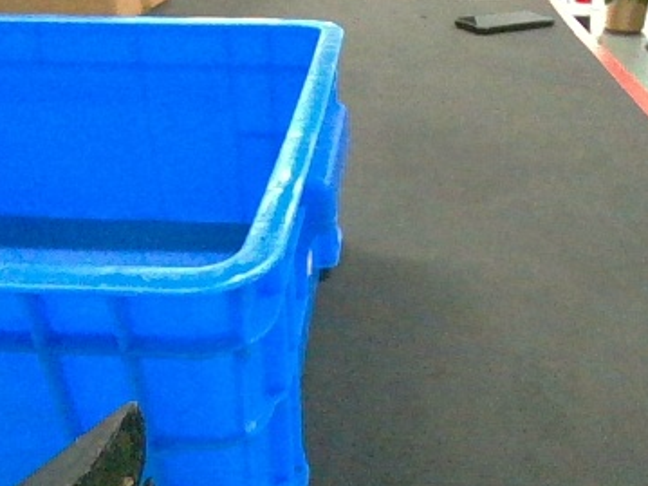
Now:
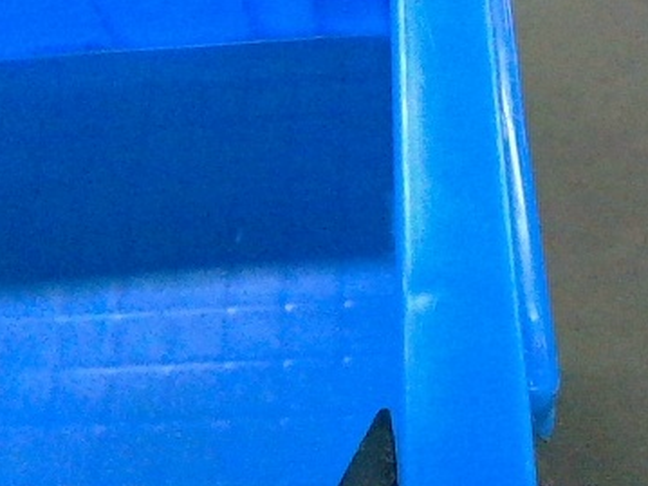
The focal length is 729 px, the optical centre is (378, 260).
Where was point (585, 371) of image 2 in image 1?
[449, 260]
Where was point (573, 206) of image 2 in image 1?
[460, 182]
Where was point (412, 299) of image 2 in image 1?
moved
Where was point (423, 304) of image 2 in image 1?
moved
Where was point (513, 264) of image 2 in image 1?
moved
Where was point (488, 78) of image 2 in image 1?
moved
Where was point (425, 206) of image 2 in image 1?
moved
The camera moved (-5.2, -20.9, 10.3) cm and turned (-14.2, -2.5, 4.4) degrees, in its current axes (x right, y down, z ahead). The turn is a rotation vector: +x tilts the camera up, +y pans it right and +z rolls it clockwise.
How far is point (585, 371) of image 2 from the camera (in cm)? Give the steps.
Same point in image 1: (449, 260)
Lens distortion: small
Corrected for the turn = (449, 260) rotated by (14.2, 2.5, -4.4) degrees = (477, 68)
Shift in y = 68 - 371 = -303 px
Pixels from centre = 68 - 260 = -192 px
Depth = (focal length * move down - pixels from centre * move ahead) / shift = (729 * (-20.9) - (-192) * 10.3) / (-303) = (-15236.1 - (-1977.6)) / (-303) = -13258.5 / (-303) = 43.8 cm
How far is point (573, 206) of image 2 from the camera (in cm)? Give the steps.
Same point in image 1: (460, 182)
Lens distortion: small
Corrected for the turn = (460, 182) rotated by (14.2, 2.5, -4.4) degrees = (485, -19)
Shift in y = -19 - 206 = -225 px
Pixels from centre = -19 - 260 = -279 px
Depth = (focal length * move down - pixels from centre * move ahead) / shift = (729 * (-20.9) - (-279) * 10.3) / (-225) = (-15236.1 - (-2873.7)) / (-225) = -12362.4 / (-225) = 54.9 cm
